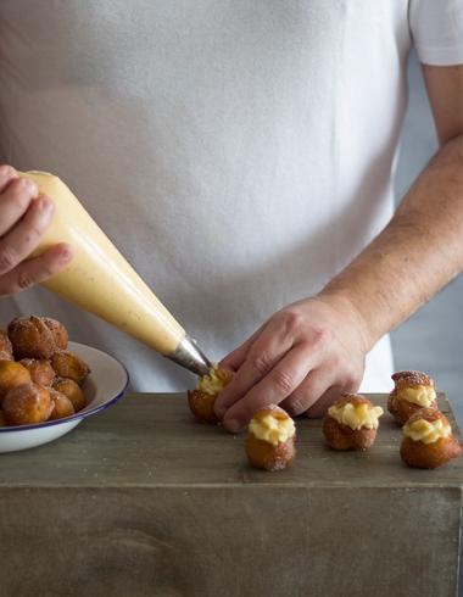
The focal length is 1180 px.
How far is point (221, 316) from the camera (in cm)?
146.5
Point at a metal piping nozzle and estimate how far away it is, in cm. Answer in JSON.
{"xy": [190, 357], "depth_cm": 116.8}
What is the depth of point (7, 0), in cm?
141.8
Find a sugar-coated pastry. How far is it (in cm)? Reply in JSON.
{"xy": [271, 439], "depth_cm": 103.5}
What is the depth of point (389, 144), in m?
1.510
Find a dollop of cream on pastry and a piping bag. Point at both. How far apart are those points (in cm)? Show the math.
Dollop of cream on pastry: pixel (356, 414), depth ≈ 107.9 cm
Piping bag: pixel (109, 280), depth ≈ 108.4 cm
Offset in the image plane ≈ 25.9 cm
Depth offset = 108.4 - 107.9 = 0.5 cm
Distance = √(offset in the image plane² + depth offset²) = √(25.9² + 0.5²) = 25.9 cm
